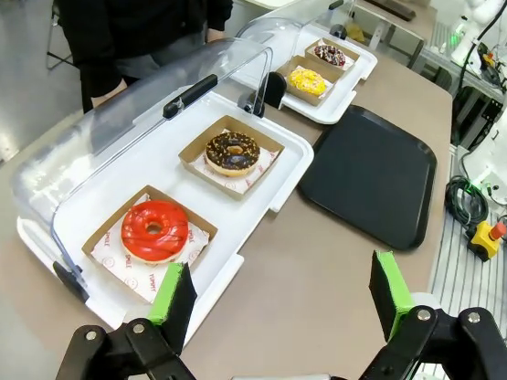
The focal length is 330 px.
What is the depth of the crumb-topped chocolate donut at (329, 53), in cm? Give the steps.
True span ≈ 9.4 cm
Edge pixels: (315, 46), (345, 61)
Span in pixels = √((345 - 315)² + (61 - 46)²) = 34 px
Distance from the camera = focal length × true span / span in pixels = 330 × 9.4 / 34 = 91.2 cm
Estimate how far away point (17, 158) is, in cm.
49.4
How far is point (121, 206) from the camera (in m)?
0.46
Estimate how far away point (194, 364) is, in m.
0.36
